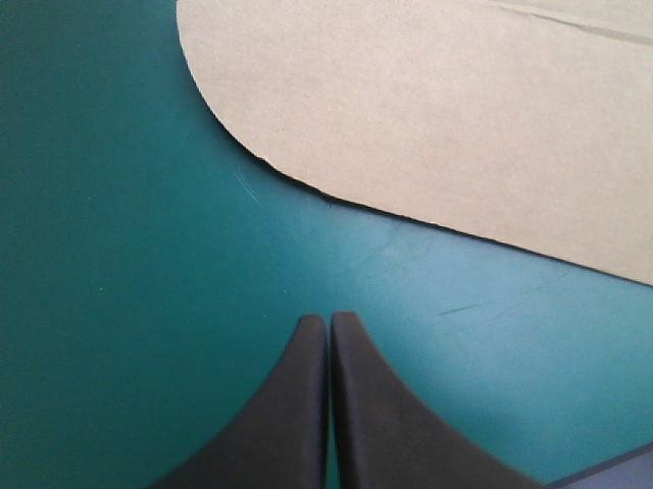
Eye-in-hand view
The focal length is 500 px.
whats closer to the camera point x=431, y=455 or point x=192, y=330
point x=431, y=455
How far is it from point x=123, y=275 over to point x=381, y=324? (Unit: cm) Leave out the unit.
11.1
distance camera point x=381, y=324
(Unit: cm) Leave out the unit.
20.0
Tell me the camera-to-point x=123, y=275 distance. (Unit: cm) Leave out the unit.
21.7
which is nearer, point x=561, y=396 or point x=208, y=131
point x=561, y=396
